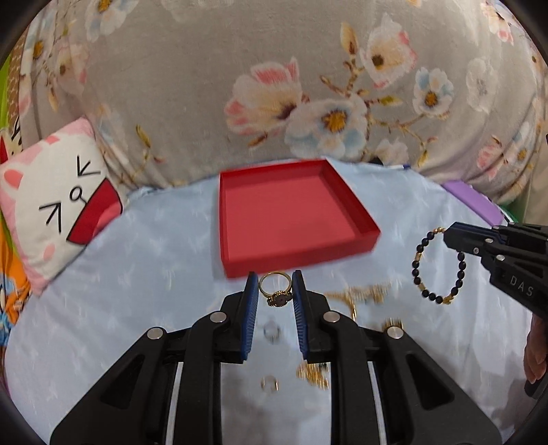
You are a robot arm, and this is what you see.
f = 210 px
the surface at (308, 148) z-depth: 0.520 m
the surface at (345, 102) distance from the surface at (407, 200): 0.273 m
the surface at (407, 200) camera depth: 0.421 m
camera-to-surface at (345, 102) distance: 0.423 m
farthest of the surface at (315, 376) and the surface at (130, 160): The surface at (130, 160)
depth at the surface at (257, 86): 0.385 m
